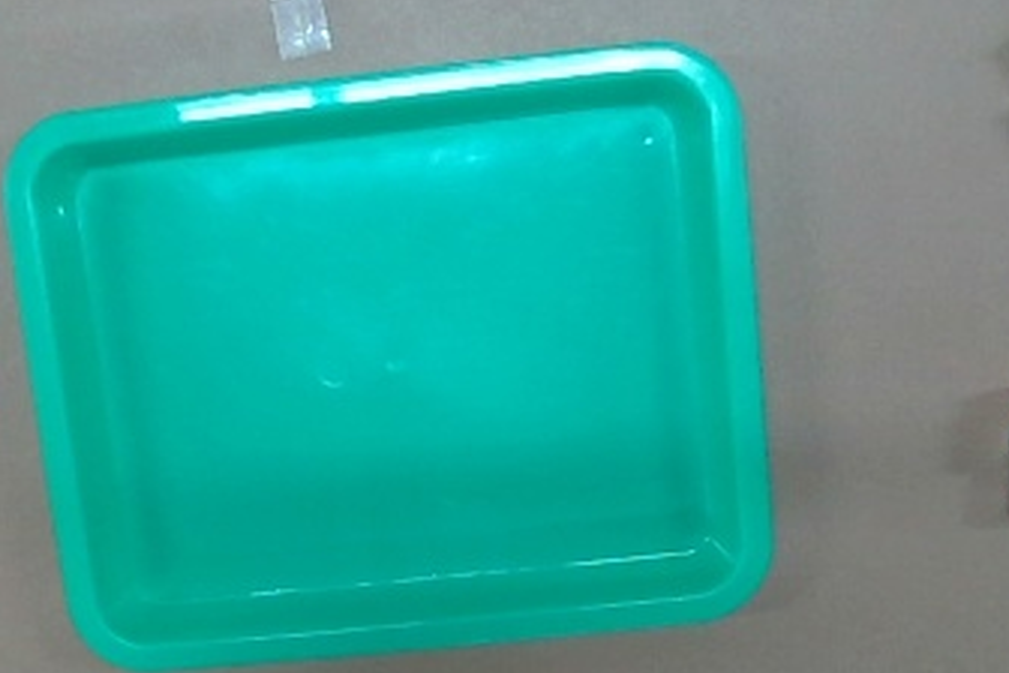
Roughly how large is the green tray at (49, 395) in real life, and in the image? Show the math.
True size ≈ 33.8 cm
Opposite edges: (36, 399), (759, 324)
Size in the image = √((759 − 36)² + (399 − 324)²) = 727 px
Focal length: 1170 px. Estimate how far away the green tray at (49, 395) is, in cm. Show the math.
Depth = focal length × true size / size in the image = 1170 × 33.8 / 727 = 54.4 cm
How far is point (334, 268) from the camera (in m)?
0.560
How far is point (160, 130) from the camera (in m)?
0.532
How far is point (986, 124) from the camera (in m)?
0.538
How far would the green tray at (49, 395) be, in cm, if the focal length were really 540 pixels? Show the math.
Depth = focal length × true size / size in the image = 540 × 33.8 / 727 = 25.1 cm
